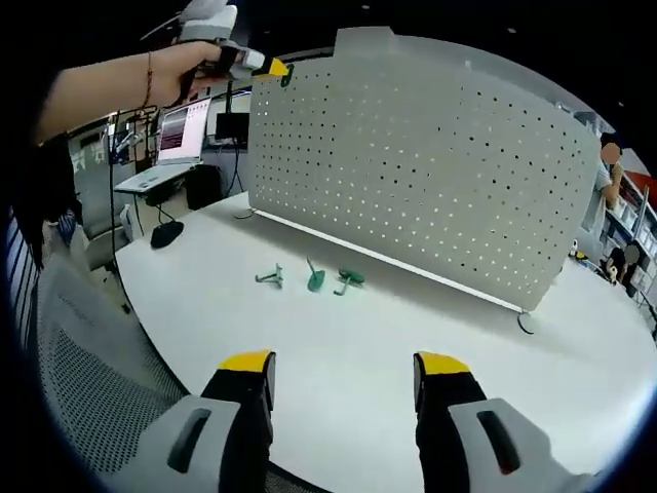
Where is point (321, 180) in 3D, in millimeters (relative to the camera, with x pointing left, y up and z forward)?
(39, 141, 406)

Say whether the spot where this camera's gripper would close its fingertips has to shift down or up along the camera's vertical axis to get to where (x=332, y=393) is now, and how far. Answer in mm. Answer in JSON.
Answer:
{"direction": "down", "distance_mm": 92}

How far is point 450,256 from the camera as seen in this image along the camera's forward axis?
349 millimetres

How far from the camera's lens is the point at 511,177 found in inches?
9.43

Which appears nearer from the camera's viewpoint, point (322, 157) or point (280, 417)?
point (280, 417)

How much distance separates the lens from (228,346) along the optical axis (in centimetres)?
21.9

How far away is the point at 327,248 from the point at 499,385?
1.273 ft

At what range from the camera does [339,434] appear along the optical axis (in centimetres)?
15.3

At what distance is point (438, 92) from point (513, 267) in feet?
1.026

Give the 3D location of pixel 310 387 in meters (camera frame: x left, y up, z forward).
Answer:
(0.033, -0.143, 0.196)

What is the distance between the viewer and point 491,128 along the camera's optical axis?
0.225 metres

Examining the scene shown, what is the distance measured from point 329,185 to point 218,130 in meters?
2.720

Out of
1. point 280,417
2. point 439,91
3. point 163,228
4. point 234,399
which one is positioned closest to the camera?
point 234,399

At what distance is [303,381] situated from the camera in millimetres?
201

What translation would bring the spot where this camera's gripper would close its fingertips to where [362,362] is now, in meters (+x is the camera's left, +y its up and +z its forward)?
(-0.013, -0.072, 0.103)

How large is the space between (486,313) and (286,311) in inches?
12.99

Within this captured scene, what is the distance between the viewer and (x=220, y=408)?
0.052 m

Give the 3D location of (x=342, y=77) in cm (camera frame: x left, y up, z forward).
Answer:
(0.0, 30.6, 28.9)

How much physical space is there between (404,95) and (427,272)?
1.040ft

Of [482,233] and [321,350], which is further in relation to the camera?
[482,233]

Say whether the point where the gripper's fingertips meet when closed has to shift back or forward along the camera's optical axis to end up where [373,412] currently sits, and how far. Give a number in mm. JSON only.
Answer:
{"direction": "forward", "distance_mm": 49}

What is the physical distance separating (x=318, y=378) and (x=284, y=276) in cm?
18.2

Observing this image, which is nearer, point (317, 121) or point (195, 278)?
point (195, 278)

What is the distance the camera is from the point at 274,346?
0.766 ft

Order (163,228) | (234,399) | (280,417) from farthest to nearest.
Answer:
(163,228) → (280,417) → (234,399)

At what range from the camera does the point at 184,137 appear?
55.4 centimetres

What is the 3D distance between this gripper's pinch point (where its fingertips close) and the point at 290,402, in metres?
0.125
